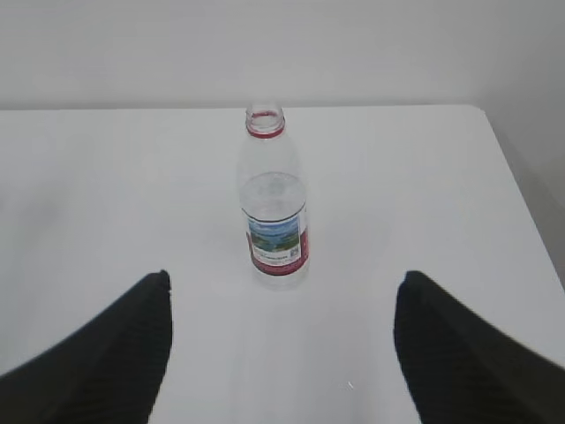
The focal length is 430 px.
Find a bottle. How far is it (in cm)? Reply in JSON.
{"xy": [271, 187], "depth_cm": 37.0}
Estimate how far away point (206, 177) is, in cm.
58.5
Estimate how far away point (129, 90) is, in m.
0.71
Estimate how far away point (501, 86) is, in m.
0.67
